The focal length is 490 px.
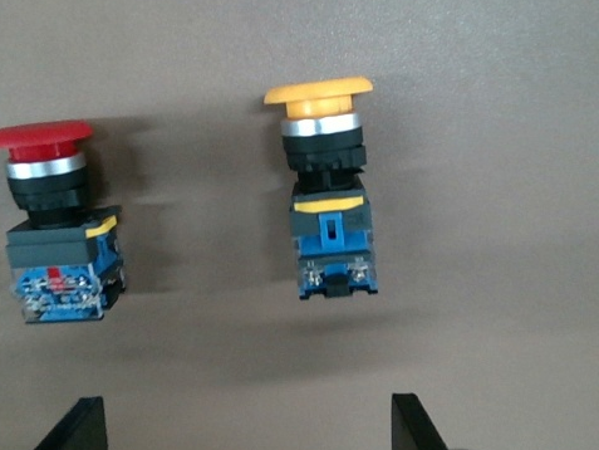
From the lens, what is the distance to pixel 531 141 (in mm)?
198

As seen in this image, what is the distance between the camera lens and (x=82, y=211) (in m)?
0.196

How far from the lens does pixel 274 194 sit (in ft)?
0.673

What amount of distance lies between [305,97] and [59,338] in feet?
0.527

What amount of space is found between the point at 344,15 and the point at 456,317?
0.136 meters

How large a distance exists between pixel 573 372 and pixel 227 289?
0.530 feet

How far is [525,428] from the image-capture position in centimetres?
23.2

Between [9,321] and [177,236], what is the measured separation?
0.305 ft

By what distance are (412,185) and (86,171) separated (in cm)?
13.2

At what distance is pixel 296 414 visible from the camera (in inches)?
9.14

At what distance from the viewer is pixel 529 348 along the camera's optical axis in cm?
22.2

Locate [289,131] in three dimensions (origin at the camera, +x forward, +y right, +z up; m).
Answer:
(0.175, -0.004, 0.034)

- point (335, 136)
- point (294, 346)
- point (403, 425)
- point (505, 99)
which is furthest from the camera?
point (294, 346)

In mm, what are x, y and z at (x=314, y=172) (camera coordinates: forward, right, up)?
(177, 5, 19)

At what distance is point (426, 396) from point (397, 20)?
16.5 centimetres

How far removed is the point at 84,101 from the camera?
19.5 cm

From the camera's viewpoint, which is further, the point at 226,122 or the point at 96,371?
the point at 96,371

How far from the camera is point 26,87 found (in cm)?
19.3

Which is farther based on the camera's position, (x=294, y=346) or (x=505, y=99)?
(x=294, y=346)

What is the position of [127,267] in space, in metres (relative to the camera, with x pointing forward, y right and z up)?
(0.214, -0.077, -0.019)

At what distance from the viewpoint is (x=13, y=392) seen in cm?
23.2

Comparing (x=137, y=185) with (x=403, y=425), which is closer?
(x=403, y=425)

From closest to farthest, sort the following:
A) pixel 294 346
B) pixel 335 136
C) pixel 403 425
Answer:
pixel 403 425
pixel 335 136
pixel 294 346
